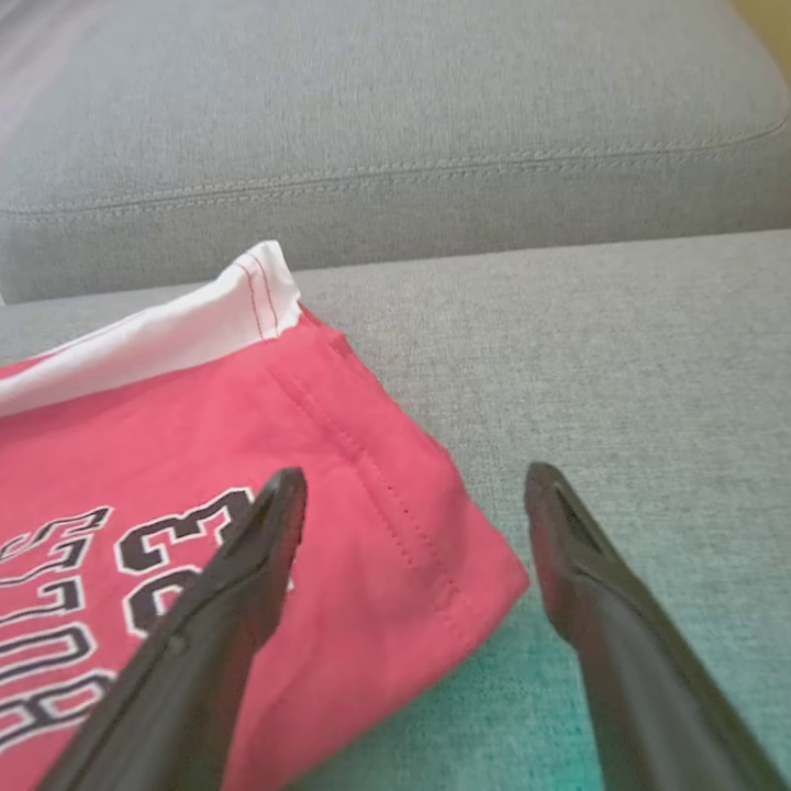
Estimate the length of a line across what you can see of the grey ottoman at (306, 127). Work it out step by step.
Physical size ≈ 50.0 cm
Edges: (3, 157), (784, 82)
Size in pixels = sqrt((784 - 3)^2 + (157 - 82)^2) = 785 px
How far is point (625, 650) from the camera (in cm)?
6.9
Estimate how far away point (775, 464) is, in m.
0.14
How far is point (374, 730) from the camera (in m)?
0.11
